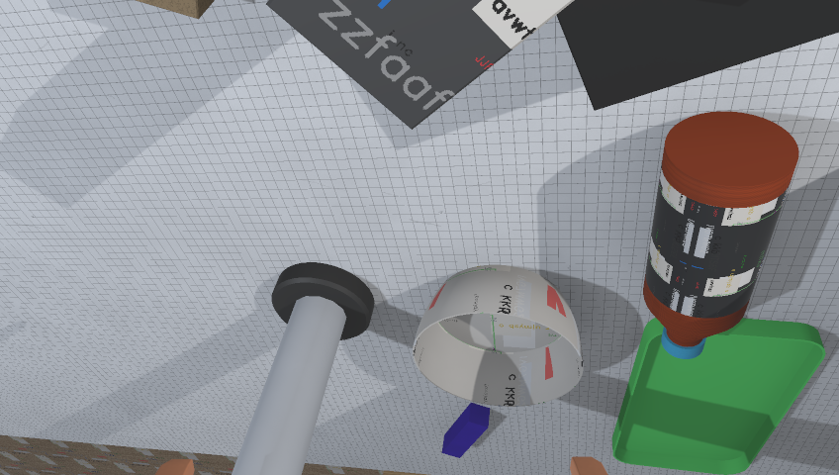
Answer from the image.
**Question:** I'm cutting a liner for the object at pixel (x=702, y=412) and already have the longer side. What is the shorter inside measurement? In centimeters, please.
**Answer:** 12.9 cm.

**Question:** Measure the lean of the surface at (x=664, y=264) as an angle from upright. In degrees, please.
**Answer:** 35°.

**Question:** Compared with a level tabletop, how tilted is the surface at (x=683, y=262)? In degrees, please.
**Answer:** 34°.

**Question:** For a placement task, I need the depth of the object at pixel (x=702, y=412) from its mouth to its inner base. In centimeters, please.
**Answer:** 1.5 cm.

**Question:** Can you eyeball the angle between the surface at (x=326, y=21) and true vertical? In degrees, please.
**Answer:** 90°.

